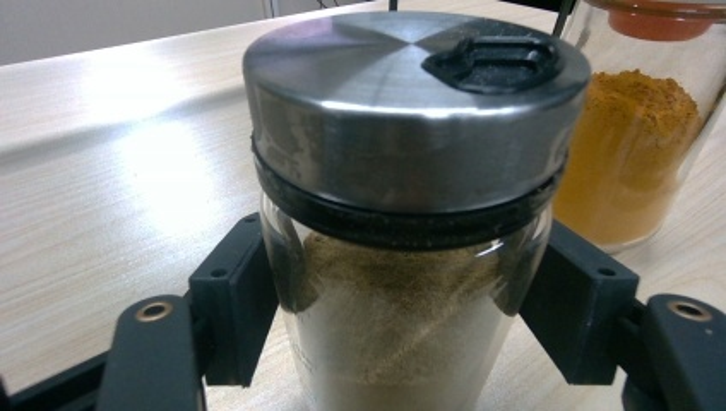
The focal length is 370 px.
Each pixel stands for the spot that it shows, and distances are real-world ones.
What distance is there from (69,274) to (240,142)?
0.101 m

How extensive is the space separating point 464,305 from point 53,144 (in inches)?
9.86

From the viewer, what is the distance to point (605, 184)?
5.30 inches

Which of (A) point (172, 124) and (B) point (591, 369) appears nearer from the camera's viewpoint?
(B) point (591, 369)

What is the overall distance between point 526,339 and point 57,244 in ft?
0.587

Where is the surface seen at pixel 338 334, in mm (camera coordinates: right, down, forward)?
(-4, 22, 63)

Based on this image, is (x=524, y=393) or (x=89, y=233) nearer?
(x=524, y=393)

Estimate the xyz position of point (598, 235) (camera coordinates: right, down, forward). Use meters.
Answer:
(0.093, 0.012, 0.146)

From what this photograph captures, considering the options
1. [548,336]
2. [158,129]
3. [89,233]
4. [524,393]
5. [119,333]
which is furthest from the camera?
[158,129]

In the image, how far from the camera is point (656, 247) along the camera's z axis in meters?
0.158

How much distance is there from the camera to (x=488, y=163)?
0.045 m

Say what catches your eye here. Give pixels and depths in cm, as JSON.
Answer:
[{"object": "steel lid", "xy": [411, 103], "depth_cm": 4.2}]

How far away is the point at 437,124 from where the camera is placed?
41 mm

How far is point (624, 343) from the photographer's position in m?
0.066

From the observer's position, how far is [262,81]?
0.047 meters

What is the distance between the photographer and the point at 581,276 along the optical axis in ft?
0.229

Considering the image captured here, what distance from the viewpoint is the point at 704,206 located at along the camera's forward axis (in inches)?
7.00

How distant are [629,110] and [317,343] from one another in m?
0.122
